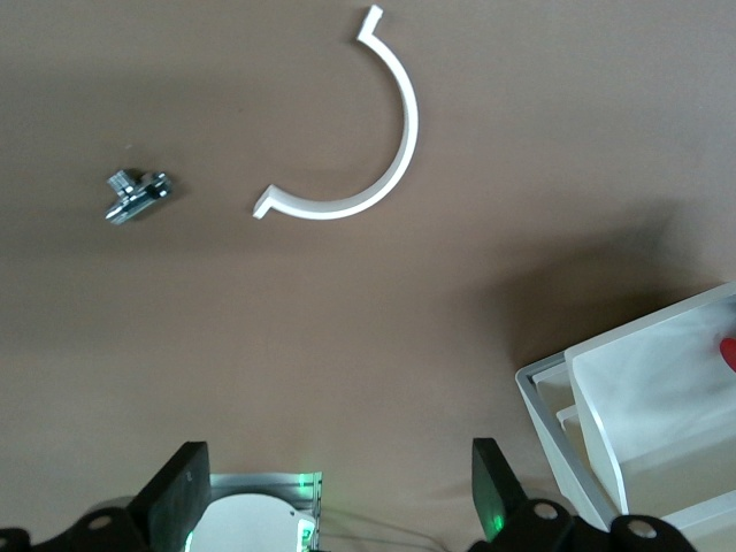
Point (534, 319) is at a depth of 516 millimetres.
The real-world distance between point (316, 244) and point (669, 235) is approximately 379 millimetres.
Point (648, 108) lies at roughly 406 millimetres from the camera.
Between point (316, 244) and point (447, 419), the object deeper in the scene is point (447, 419).
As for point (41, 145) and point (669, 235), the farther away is point (669, 235).
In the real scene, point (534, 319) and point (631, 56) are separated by 276 millimetres, point to point.
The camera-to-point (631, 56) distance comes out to 382 millimetres.
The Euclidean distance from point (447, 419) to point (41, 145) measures 523 millimetres.
